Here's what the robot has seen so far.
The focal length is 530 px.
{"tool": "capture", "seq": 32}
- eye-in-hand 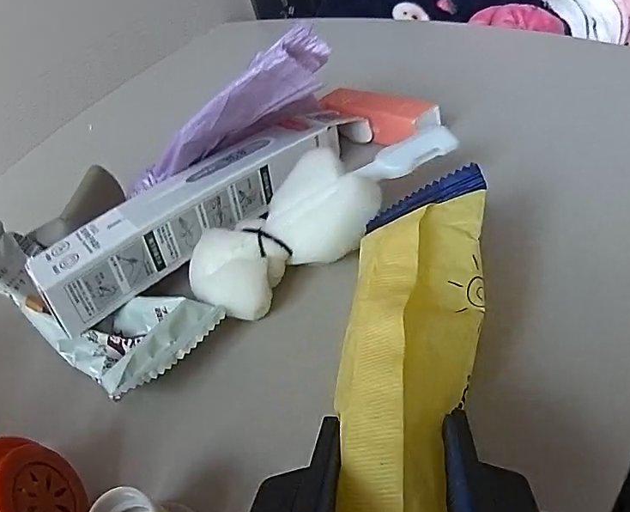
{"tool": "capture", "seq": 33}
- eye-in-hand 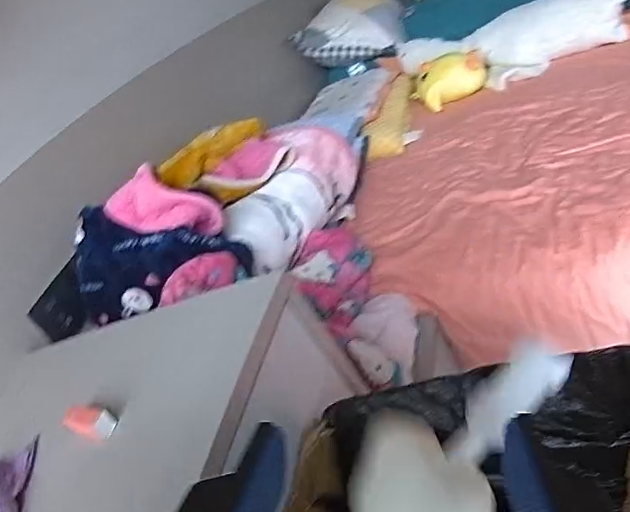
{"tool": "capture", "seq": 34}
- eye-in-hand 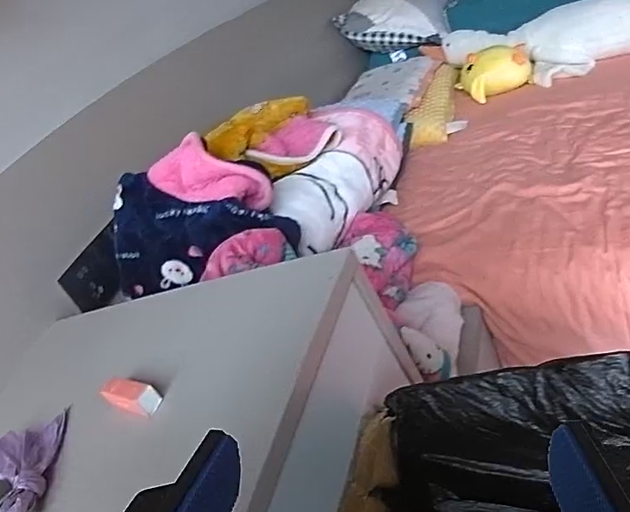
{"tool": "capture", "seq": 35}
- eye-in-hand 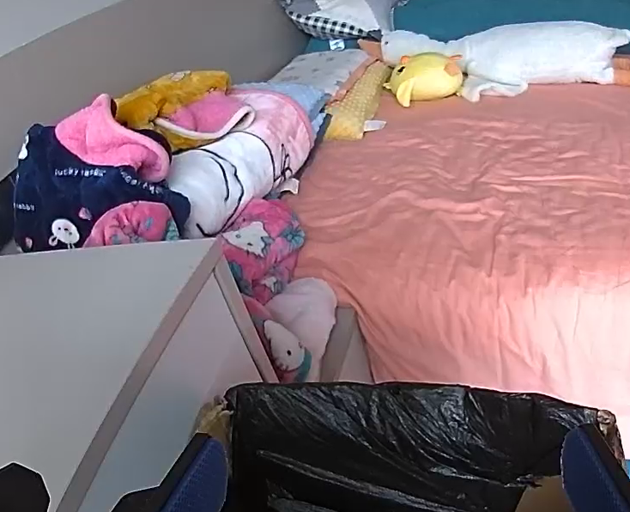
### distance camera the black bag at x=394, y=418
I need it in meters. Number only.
0.382

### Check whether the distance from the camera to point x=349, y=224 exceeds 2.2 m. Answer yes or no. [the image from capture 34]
no

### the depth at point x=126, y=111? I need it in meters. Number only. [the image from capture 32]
0.411

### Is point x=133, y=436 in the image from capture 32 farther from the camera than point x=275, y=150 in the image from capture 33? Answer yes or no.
no

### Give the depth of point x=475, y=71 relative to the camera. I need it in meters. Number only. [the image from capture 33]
1.340

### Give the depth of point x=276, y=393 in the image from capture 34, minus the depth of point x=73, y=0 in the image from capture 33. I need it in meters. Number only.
-0.588

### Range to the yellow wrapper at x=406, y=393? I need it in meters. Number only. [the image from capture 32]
0.107

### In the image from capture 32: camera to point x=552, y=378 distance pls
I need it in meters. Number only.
0.140

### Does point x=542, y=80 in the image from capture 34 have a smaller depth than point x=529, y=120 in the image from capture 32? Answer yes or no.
no

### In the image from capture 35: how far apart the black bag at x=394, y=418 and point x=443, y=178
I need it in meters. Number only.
0.723

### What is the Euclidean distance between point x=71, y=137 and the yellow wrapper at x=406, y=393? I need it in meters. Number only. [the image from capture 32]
0.404

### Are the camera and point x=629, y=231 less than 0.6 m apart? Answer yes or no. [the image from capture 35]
no

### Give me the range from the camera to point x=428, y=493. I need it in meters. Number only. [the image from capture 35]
0.412

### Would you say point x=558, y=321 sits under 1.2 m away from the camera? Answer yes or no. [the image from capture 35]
yes

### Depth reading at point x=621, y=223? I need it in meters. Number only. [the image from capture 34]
0.724

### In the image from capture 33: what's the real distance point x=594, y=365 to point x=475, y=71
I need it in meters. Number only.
1.199

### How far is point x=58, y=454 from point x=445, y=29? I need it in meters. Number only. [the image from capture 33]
1.654

